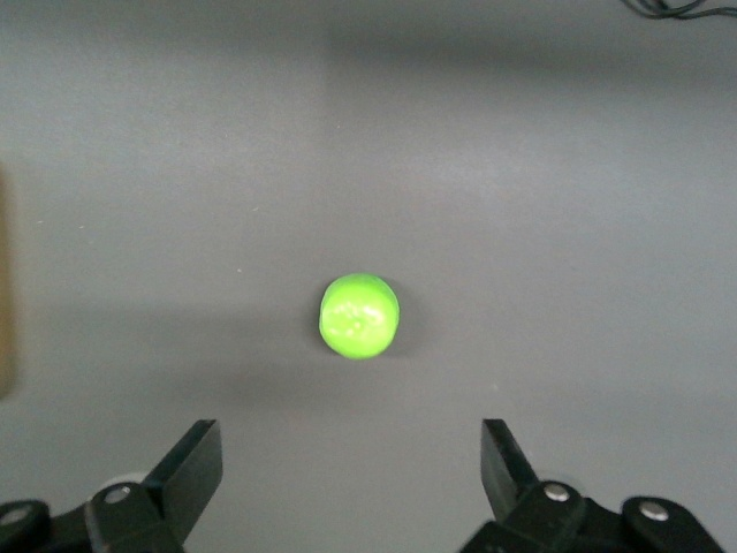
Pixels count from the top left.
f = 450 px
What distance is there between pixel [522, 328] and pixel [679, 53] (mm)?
305
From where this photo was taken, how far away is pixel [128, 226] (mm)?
449
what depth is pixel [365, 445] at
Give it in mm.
479
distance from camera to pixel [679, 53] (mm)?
425
